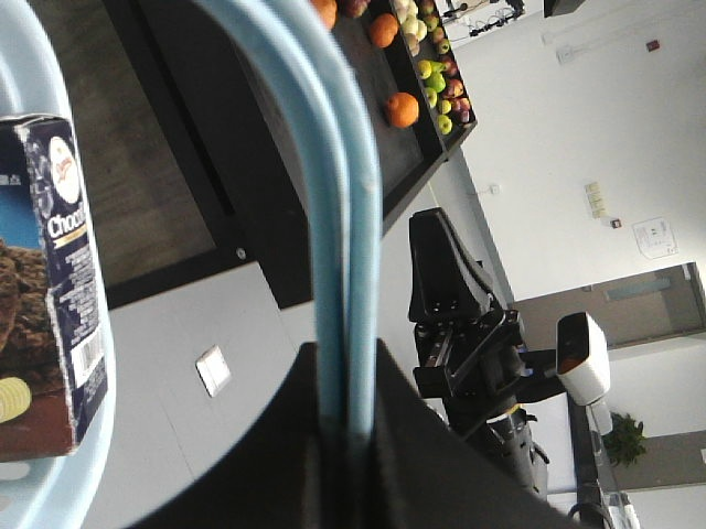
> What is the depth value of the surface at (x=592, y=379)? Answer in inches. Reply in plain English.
The estimated depth of the surface at (x=592, y=379) from the camera is 11.7in.
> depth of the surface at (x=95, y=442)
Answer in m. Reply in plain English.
Seen from the camera, the surface at (x=95, y=442) lies at a depth of 0.236m.
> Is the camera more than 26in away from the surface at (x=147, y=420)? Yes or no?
Yes
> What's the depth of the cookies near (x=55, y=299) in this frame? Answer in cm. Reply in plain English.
The cookies near (x=55, y=299) appears at a camera distance of 20.1cm.
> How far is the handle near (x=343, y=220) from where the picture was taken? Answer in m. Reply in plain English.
The handle near (x=343, y=220) appears at a camera distance of 0.083m.
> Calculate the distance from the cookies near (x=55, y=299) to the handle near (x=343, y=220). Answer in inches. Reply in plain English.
The vector from the cookies near (x=55, y=299) to the handle near (x=343, y=220) has a length of 6.3in.
